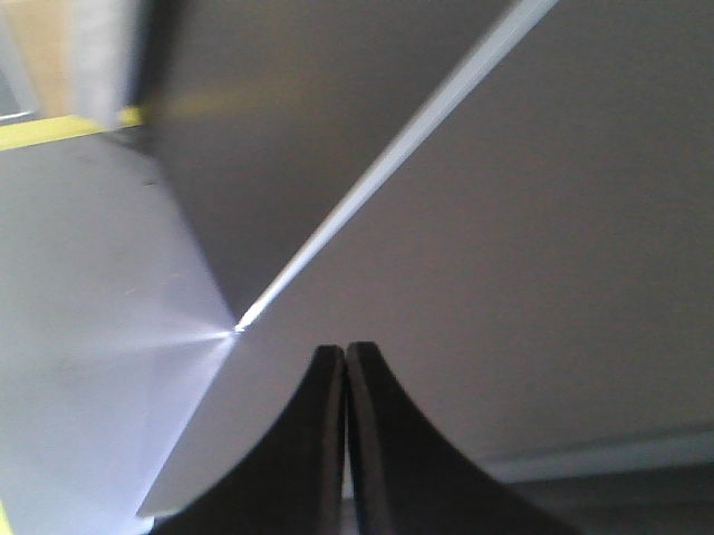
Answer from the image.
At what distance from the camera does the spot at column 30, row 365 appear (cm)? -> ~99 cm
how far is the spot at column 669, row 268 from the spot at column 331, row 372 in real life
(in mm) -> ~234 mm
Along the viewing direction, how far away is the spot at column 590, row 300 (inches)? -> ~12 in
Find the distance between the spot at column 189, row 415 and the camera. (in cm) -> ~104 cm
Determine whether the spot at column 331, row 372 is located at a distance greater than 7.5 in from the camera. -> no
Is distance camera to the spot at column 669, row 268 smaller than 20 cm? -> no
